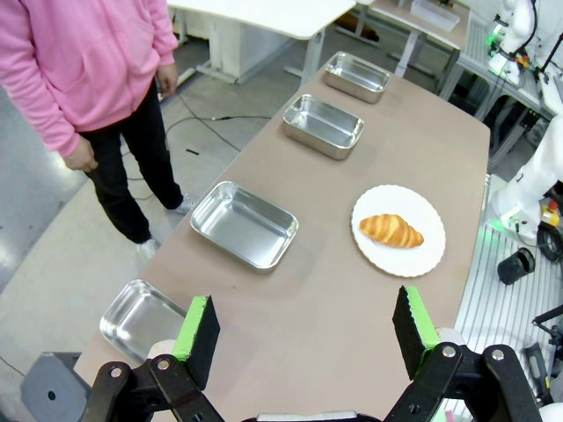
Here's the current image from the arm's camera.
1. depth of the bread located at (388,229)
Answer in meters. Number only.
0.625
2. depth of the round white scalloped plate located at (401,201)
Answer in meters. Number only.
0.699
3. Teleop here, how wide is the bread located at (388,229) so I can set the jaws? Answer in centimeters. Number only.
6.6
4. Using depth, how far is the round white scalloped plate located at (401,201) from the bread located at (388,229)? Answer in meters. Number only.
0.112
